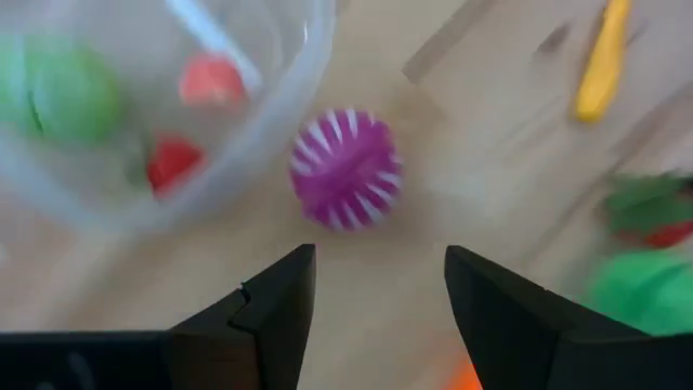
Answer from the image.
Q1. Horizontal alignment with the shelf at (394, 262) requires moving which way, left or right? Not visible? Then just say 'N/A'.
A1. N/A

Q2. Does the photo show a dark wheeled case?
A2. No

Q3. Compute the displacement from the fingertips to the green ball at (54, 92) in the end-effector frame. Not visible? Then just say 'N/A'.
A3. 14.4 centimeters to the left, then 4.7 centimeters up, then 6.7 centimeters forward

